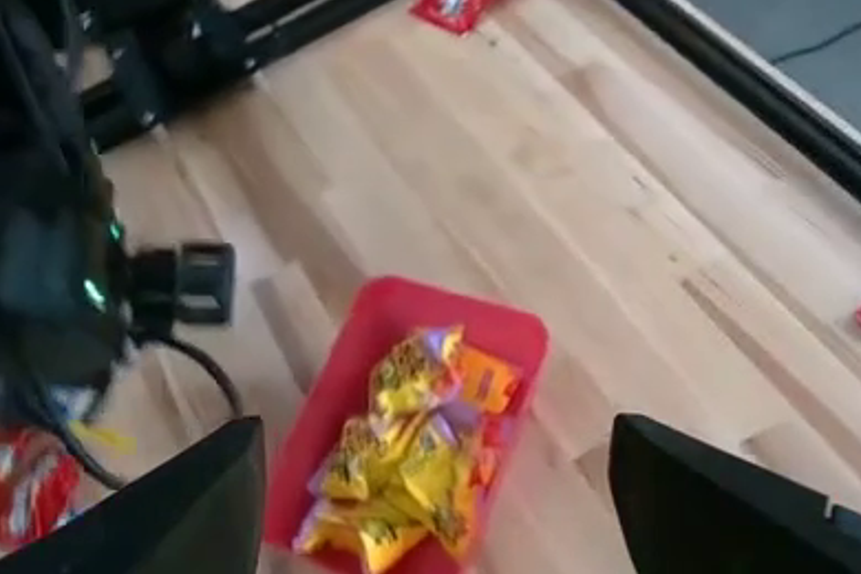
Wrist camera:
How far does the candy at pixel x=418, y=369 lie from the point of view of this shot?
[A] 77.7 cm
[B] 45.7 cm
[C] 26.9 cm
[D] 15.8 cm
B
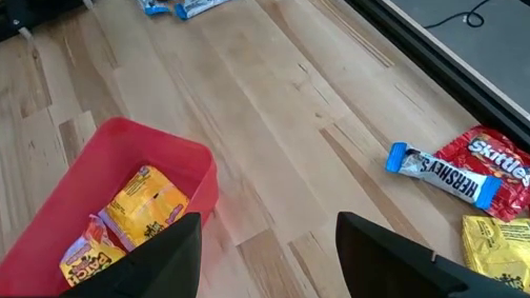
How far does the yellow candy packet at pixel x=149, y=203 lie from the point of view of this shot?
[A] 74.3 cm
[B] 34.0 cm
B
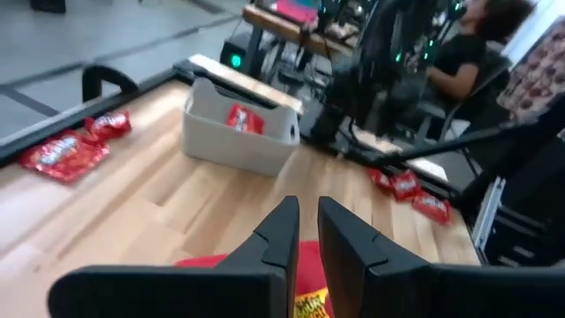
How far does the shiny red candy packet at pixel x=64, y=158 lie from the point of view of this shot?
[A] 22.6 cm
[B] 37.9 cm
B
